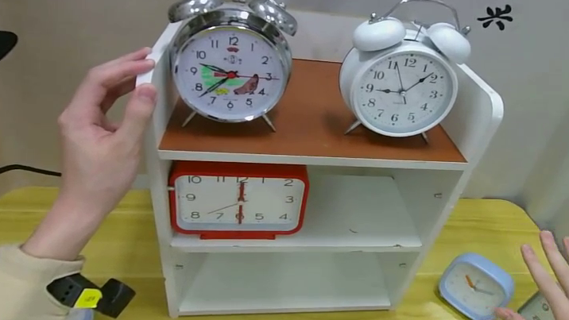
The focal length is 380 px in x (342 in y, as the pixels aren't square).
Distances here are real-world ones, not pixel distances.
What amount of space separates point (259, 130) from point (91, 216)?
0.526ft

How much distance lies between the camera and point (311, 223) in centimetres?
48.9

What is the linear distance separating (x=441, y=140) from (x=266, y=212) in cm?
21.5

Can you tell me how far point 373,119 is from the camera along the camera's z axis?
37.4 cm

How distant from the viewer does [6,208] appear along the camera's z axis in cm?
67.6

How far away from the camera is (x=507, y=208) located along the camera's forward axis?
0.785 meters

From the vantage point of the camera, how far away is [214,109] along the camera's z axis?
35.8 cm

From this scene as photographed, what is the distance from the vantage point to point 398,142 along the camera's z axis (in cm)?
38.6

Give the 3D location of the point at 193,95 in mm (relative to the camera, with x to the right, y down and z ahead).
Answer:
(-82, -65, 347)

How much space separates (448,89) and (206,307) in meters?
0.443

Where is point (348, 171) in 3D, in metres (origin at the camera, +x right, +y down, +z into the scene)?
(0.096, 0.018, 0.570)

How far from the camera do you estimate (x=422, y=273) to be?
2.207 feet

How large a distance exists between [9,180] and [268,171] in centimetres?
50.4

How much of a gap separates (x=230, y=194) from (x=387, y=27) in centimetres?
24.9

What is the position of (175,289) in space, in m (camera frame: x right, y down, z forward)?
(-0.134, 0.177, 0.503)

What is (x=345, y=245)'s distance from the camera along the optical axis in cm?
46.3

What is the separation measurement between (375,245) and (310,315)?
0.587 ft

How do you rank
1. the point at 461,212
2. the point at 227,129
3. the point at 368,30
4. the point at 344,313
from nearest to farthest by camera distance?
the point at 368,30 < the point at 227,129 < the point at 344,313 < the point at 461,212

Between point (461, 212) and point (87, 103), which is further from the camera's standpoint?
point (461, 212)

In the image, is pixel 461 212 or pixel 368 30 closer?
pixel 368 30

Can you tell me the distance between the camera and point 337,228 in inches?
19.05

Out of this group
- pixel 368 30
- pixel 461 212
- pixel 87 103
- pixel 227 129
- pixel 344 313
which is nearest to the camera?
pixel 87 103
